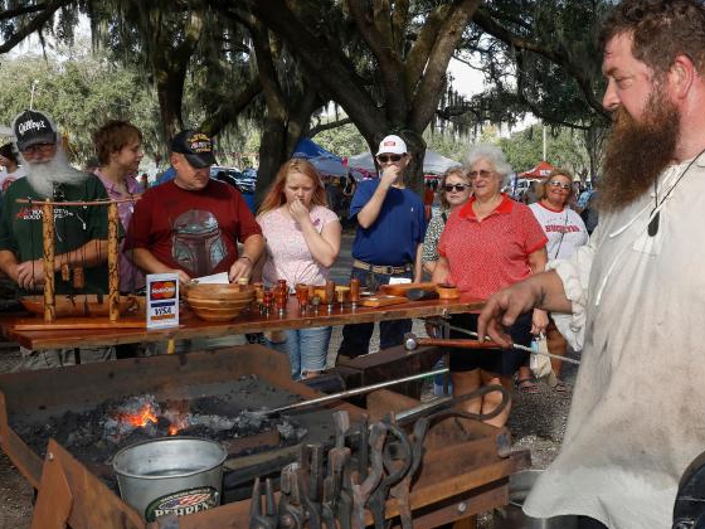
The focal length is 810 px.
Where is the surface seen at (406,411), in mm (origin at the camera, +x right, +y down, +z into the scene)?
(157, 428, 2327)

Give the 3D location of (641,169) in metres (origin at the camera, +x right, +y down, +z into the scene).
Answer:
(0.66, -0.22, 1.81)

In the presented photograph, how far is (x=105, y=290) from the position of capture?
4.48 metres

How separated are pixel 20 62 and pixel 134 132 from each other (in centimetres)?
5294

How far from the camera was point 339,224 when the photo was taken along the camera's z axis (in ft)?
17.8

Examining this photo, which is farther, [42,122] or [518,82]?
[518,82]

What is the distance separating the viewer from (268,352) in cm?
339

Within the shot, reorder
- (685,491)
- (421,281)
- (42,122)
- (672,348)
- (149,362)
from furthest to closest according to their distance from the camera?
(421,281), (42,122), (149,362), (672,348), (685,491)

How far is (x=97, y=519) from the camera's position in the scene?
1.86m

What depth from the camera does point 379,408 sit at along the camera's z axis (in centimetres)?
274

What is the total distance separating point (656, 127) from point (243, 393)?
6.64ft

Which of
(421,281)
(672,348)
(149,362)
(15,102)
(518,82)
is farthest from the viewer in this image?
(15,102)

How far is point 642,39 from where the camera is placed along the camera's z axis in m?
1.76

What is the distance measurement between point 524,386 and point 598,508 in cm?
501

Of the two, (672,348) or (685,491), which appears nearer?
(685,491)

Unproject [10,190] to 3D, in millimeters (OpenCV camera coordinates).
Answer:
(-1708, -364, 4239)

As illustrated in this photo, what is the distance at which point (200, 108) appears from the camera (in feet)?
76.3

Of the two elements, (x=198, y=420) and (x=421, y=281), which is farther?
(x=421, y=281)

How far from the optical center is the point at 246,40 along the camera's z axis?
19.1m

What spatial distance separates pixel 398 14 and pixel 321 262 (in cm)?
982

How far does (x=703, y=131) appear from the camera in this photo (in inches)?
68.8

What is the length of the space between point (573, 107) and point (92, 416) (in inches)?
698

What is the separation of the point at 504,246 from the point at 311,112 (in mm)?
13084
